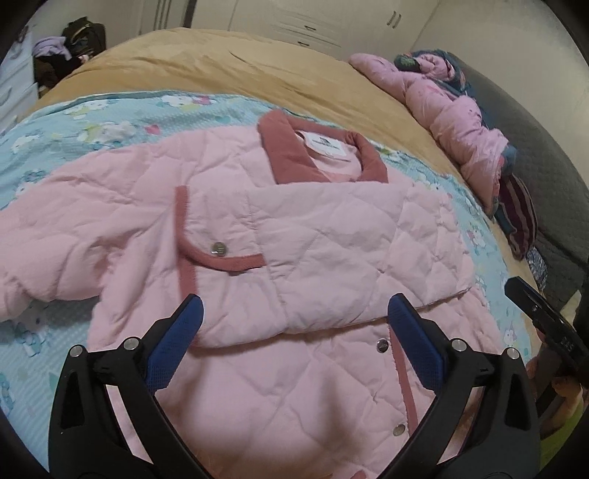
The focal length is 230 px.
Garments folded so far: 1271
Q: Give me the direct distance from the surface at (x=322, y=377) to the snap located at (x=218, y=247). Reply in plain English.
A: Somewhere around 14.3 cm.
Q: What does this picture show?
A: It shows a pink quilted jacket spread on a bed in front of a two-fingered black gripper with blue pads.
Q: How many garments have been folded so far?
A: 1271 garments
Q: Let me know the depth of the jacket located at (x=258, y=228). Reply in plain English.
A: Around 20.6 cm.
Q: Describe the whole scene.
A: A pale pink quilted jacket is laid out on a bed with a light blue patterned sheet, with one of its front panels folded over. Black gripper fingers with blue pads reach in from the bottom, and a hand is partly visible at the right edge. More bundled fabric lies near the headboard, and pale cabinets stand in the background.
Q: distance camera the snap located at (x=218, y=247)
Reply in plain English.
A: Estimated at 18.5 cm.
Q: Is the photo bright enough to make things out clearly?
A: Yes, the scene is evenly lit and easy to see.
